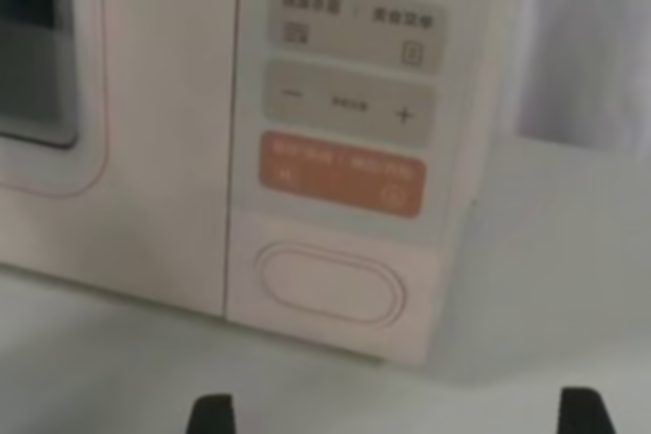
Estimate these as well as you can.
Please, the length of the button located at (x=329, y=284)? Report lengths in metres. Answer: Around 0.057 metres long.
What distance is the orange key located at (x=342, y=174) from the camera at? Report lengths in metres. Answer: Close to 0.285 metres.
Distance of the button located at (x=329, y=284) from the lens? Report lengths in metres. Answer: Approximately 0.305 metres.
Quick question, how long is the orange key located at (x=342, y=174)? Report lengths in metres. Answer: I'd say 0.058 metres.
